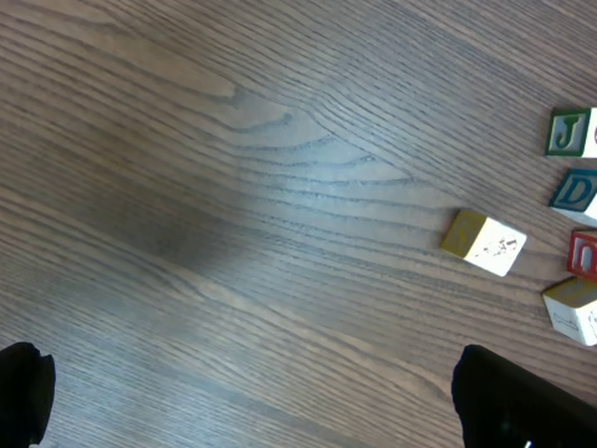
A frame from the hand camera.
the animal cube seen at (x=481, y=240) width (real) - 1.1in
